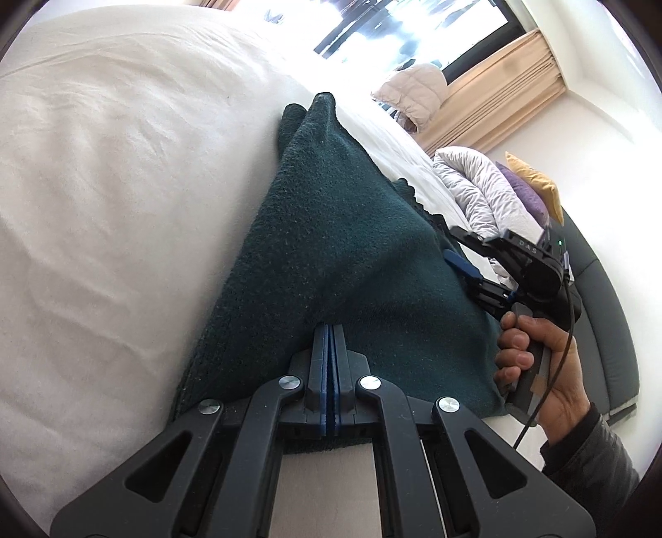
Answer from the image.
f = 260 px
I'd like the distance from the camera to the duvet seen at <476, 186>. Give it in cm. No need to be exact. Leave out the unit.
109
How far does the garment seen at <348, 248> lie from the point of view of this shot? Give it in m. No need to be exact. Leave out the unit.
0.16
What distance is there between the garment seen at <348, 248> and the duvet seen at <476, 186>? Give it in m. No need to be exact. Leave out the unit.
1.26
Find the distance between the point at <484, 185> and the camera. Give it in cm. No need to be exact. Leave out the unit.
103
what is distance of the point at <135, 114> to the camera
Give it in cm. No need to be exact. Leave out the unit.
9
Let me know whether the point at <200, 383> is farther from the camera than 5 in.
no
